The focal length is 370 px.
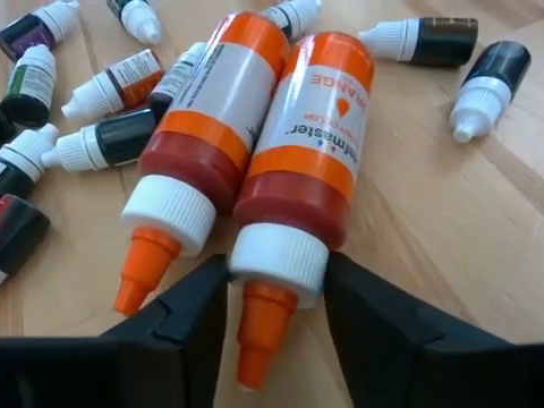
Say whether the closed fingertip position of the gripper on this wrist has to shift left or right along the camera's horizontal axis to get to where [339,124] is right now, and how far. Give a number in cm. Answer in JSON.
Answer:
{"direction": "right", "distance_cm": 1.9}

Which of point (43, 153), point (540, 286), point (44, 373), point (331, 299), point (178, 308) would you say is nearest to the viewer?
point (44, 373)

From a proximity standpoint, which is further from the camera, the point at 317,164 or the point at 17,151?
the point at 17,151

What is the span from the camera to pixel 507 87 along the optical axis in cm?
14.2

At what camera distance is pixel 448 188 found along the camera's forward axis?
139 mm

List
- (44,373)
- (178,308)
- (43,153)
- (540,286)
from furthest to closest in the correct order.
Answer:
(43,153)
(540,286)
(178,308)
(44,373)

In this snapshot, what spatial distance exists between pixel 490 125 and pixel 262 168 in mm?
91

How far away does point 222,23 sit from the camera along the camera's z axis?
0.476 feet

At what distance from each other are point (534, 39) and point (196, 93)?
0.543ft

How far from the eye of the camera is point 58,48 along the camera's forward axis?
0.651ft

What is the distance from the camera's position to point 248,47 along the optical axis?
0.134 meters

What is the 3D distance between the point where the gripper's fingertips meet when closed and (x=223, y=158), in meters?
0.039

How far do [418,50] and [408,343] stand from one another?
0.473 ft

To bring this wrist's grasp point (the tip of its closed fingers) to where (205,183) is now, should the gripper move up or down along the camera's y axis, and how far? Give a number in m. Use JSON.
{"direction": "up", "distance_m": 0.027}

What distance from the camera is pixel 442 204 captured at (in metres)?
0.135

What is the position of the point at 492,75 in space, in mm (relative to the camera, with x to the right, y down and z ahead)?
(83, -49, 145)

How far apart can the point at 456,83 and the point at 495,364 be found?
0.154 m

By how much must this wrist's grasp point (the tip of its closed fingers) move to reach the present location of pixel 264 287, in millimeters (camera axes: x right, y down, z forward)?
(-4, 1, -16)

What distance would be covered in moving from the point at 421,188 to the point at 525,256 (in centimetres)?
3.9

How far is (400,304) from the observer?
0.074 m

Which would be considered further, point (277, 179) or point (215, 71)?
point (215, 71)

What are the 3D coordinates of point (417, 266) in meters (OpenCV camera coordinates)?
(0.047, 0.021, 0.123)

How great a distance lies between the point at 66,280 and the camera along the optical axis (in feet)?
0.406

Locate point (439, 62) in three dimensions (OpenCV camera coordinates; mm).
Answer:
(74, -63, 169)

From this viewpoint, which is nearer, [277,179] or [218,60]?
[277,179]

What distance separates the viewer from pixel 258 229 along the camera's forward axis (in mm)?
99

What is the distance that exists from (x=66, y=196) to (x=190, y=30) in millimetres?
117
